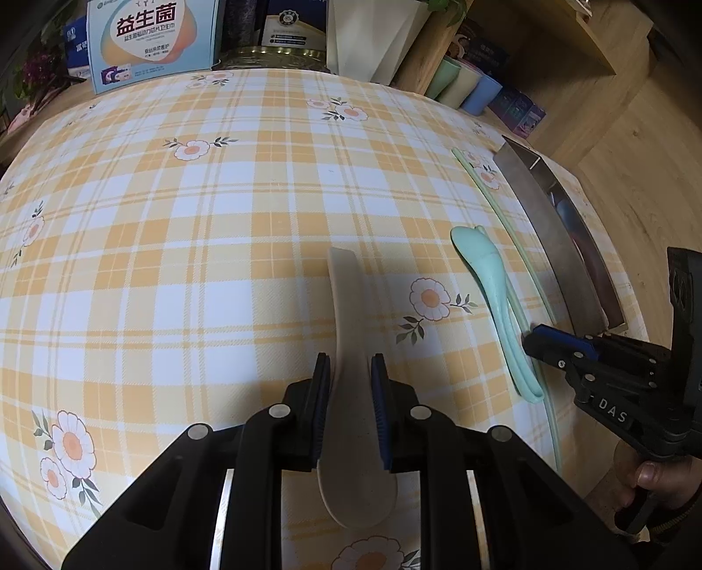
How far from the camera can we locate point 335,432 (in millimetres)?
104

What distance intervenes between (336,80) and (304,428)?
40.9 centimetres

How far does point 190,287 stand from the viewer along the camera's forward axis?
0.127m

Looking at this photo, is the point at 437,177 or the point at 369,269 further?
the point at 437,177

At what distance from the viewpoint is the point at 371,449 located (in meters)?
0.099

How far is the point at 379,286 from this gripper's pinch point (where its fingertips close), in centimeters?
5.1

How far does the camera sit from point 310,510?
0.095m

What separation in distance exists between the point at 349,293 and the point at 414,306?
0.138 ft

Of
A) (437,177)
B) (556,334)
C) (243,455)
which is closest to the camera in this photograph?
(243,455)

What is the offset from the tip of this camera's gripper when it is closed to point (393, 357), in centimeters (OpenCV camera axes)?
(2.4, 0.1, 1.2)

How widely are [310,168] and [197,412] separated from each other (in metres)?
0.180

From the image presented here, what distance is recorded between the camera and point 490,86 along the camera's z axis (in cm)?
38.2

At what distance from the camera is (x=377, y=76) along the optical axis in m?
0.350

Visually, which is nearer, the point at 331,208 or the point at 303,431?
the point at 303,431

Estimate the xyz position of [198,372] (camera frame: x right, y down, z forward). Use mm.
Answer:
(-72, 39, 111)

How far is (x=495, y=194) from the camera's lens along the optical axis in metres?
0.259

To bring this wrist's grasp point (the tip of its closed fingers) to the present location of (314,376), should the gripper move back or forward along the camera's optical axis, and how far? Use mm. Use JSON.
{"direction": "back", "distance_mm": 29}

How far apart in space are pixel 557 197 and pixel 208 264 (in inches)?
16.54

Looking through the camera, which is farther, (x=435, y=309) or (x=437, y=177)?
(x=437, y=177)

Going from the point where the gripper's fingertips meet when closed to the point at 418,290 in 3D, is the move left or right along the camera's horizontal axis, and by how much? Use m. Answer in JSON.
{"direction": "right", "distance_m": 0.044}

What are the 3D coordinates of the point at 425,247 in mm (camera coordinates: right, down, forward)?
(54, -32, 186)

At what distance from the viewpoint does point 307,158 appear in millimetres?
196

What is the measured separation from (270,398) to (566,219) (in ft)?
1.314

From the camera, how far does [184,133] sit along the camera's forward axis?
0.588ft

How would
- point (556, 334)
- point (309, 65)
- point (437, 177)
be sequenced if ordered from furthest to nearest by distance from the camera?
point (309, 65)
point (437, 177)
point (556, 334)

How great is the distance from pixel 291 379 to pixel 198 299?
0.065 metres

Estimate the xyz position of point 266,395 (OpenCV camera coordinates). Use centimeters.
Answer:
(-3.9, 4.9, 11.6)
